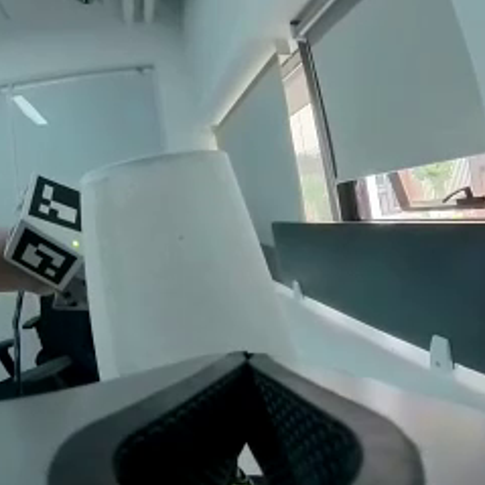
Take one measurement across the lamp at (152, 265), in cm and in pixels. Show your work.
Real span: about 11.4 cm
Opposite edges: (88, 273), (263, 253)
Apparent span = sqrt((263 - 88)^2 + (273 - 253)^2) = 176 px
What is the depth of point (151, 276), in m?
0.166
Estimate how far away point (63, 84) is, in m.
2.227
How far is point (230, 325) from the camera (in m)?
0.172
